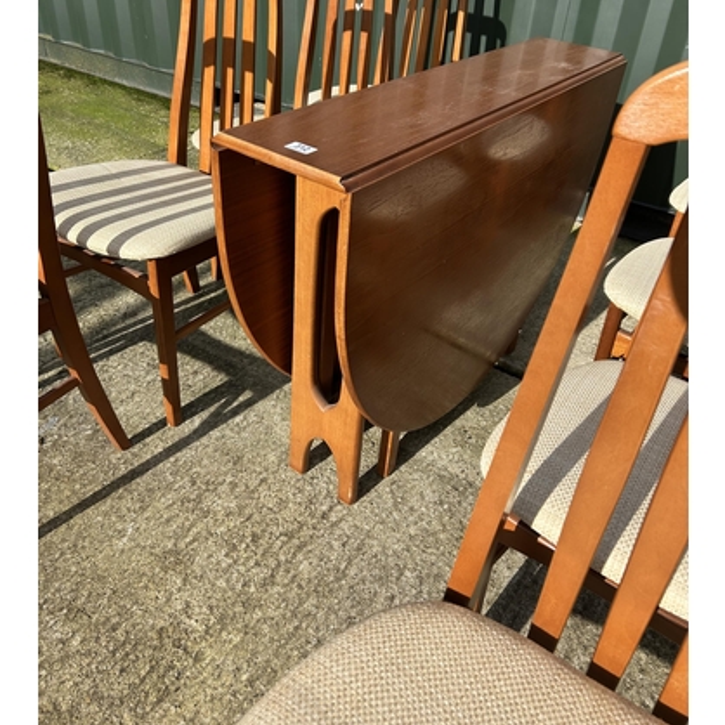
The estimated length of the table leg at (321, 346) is 1.8 ft.
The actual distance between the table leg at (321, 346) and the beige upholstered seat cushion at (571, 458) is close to 1.8 ft.
